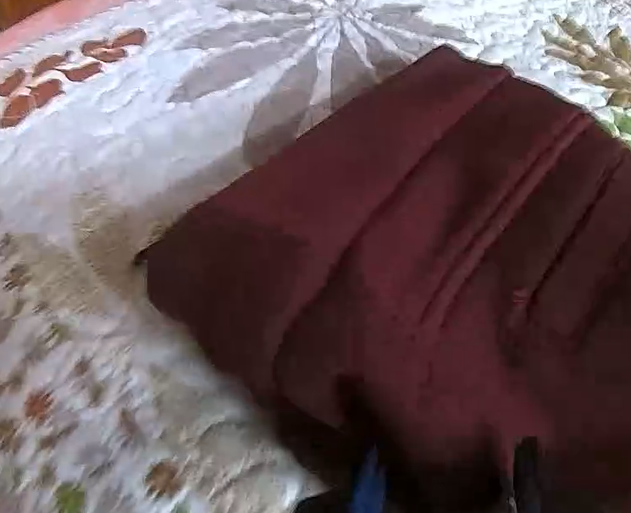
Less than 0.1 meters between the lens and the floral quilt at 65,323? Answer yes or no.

no

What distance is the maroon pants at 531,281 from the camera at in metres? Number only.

0.152

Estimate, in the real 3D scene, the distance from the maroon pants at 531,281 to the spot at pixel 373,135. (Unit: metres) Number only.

0.079

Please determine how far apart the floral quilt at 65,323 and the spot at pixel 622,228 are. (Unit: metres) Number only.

0.202

